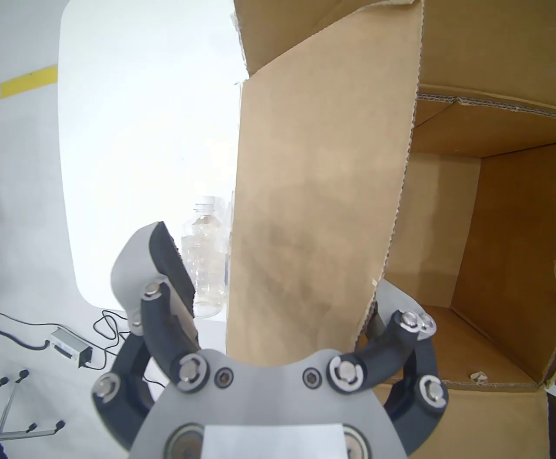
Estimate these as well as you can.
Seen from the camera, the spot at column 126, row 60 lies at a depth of 313 mm.
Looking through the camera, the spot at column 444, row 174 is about 281 mm away.
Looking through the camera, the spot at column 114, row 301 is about 394 mm away.
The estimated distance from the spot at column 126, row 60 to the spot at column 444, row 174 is 521 mm.
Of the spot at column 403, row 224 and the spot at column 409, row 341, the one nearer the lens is the spot at column 409, row 341.
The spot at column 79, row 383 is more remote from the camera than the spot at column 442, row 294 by 935 mm.
